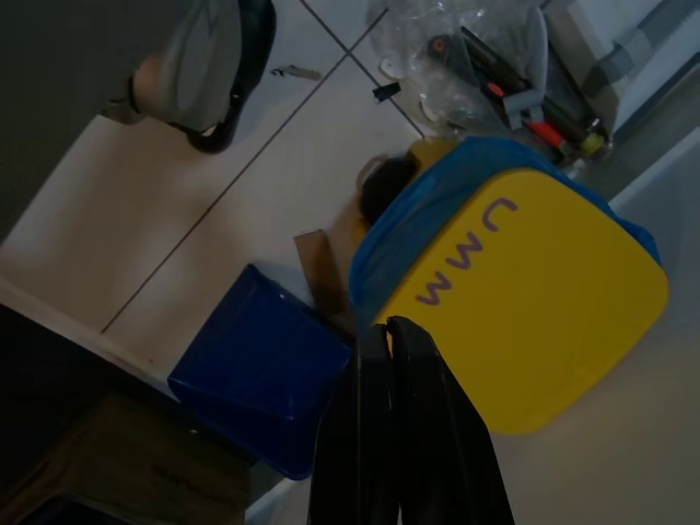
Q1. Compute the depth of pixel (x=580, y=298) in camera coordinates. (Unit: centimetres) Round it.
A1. About 42 centimetres

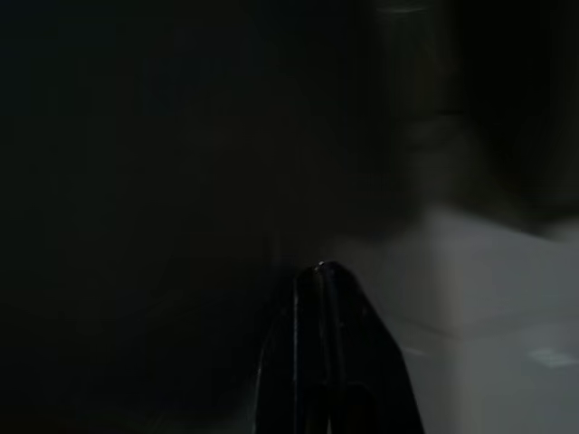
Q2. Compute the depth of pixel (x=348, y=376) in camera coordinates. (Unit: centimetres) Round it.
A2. About 6 centimetres

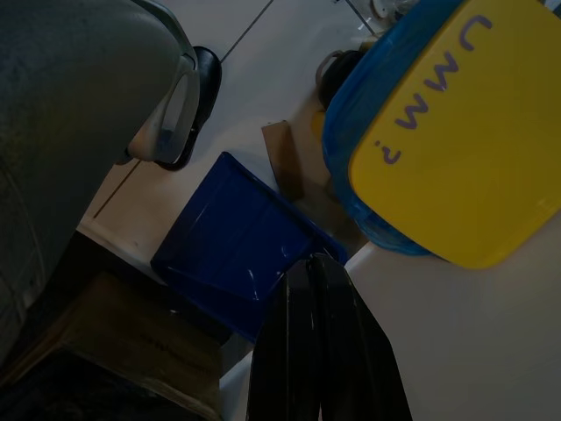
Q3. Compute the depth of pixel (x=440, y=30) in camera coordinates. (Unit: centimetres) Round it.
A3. About 33 centimetres

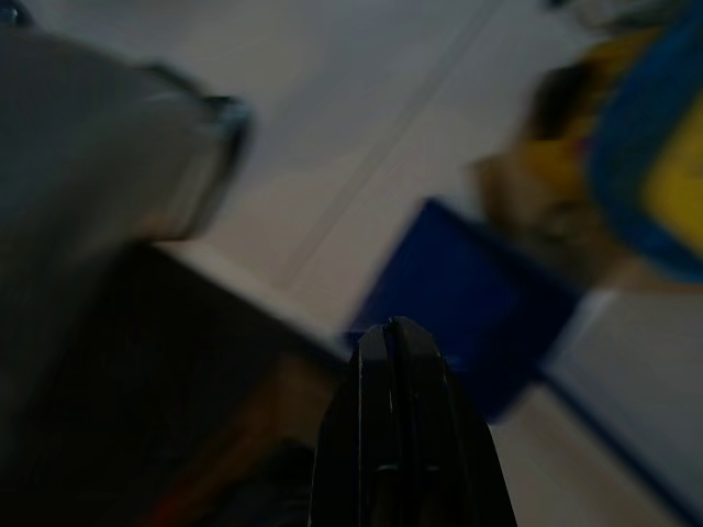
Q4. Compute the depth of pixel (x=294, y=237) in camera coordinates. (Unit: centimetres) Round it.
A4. About 70 centimetres

